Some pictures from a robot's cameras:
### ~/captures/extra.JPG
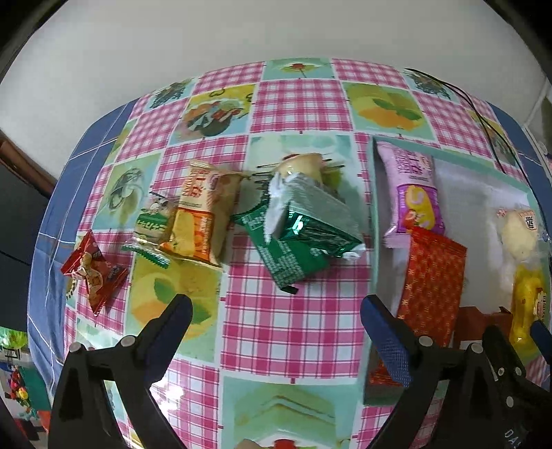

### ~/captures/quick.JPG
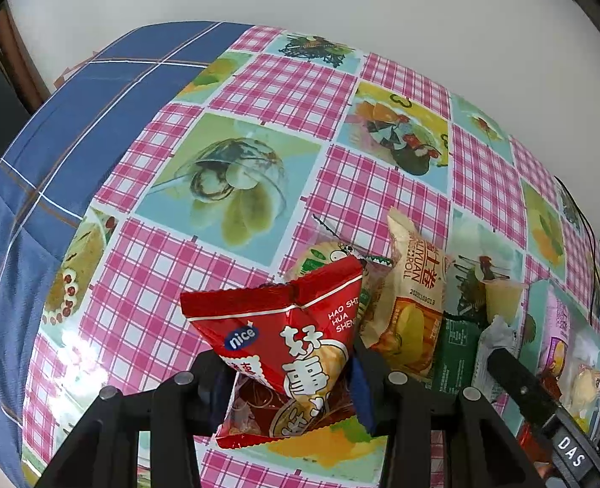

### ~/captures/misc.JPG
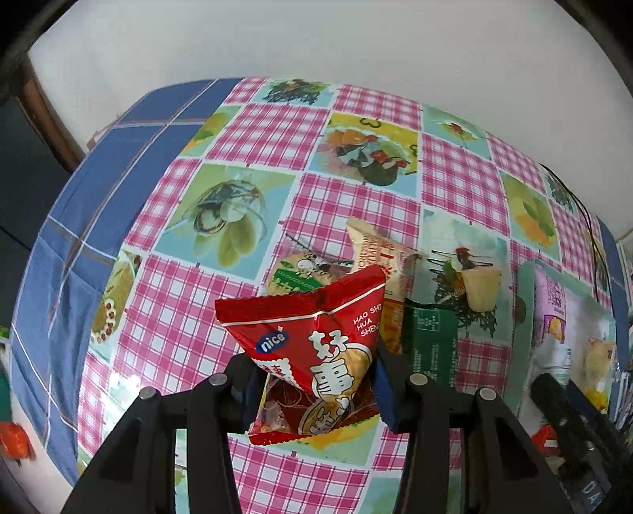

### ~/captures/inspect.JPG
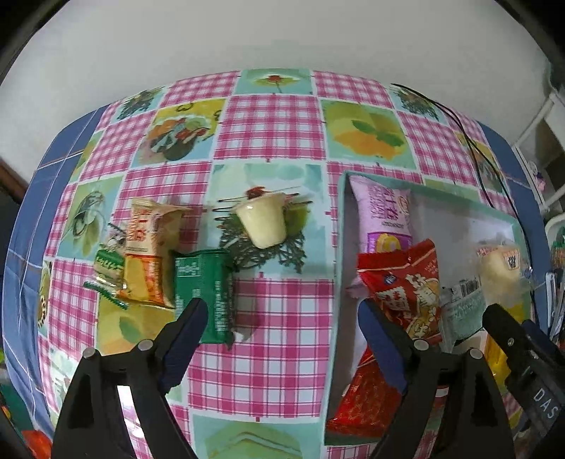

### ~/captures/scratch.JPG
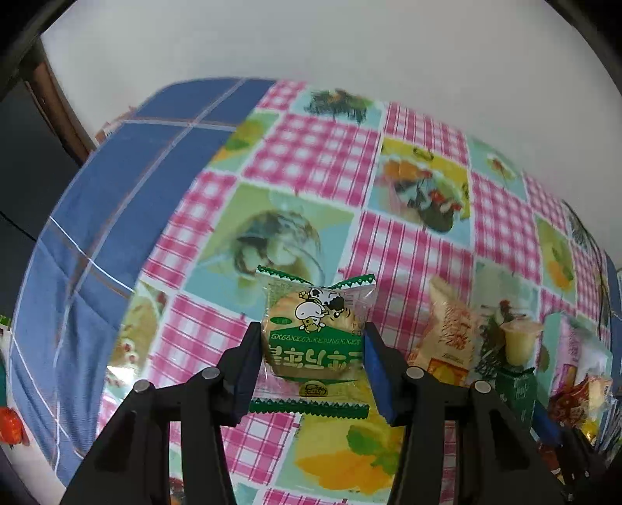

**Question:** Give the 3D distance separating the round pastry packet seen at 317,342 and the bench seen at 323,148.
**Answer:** About 20.8 centimetres

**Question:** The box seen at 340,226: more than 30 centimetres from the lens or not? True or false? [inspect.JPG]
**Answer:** False

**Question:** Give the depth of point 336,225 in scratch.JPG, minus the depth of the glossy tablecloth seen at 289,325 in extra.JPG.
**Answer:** 4.3 centimetres

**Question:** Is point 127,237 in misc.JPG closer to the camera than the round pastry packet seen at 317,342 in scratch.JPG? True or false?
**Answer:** False

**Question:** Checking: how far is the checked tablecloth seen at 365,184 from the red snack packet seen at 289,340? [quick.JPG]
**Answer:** About 15.3 centimetres

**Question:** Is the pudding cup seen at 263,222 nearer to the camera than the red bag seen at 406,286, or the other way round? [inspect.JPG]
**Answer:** The red bag

